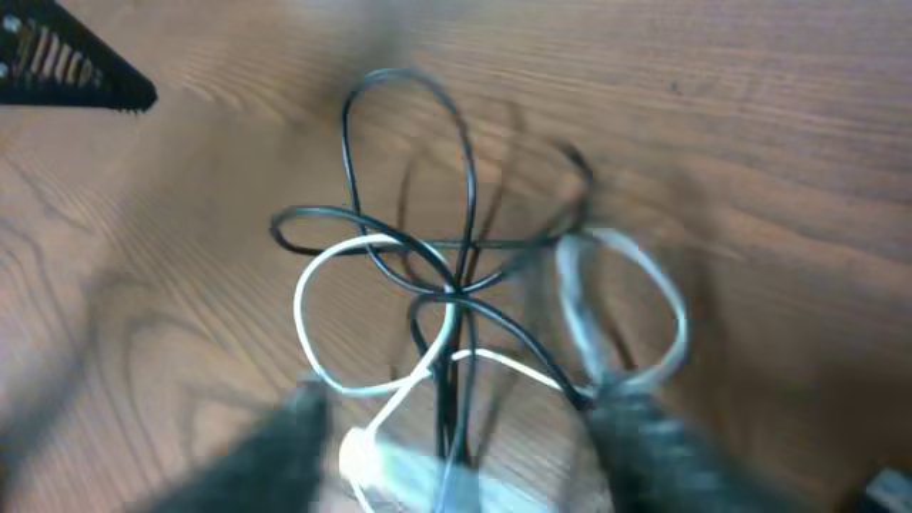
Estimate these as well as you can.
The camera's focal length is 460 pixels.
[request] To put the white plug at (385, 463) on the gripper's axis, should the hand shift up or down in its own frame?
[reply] down
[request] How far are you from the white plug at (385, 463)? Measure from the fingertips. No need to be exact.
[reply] approx. 16 cm
